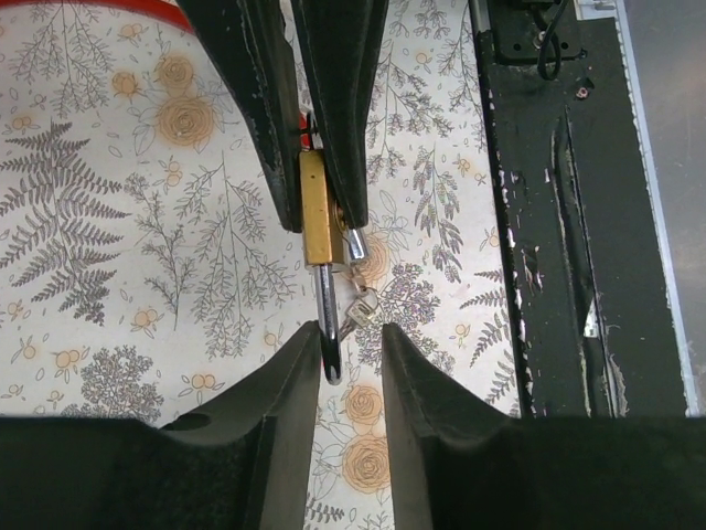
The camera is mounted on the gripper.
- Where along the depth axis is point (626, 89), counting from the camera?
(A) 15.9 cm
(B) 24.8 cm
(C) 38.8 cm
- C
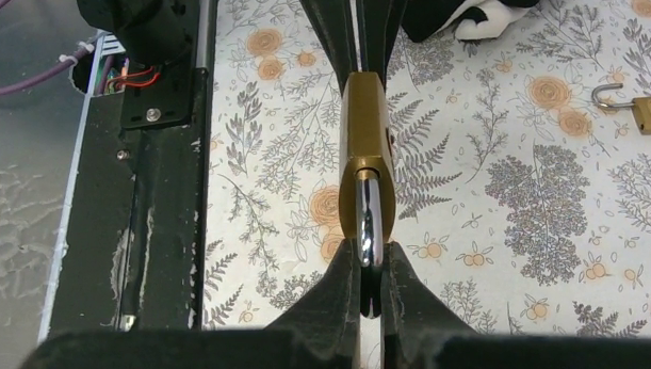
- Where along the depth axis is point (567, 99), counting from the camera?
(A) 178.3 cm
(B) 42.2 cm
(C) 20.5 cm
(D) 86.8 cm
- B
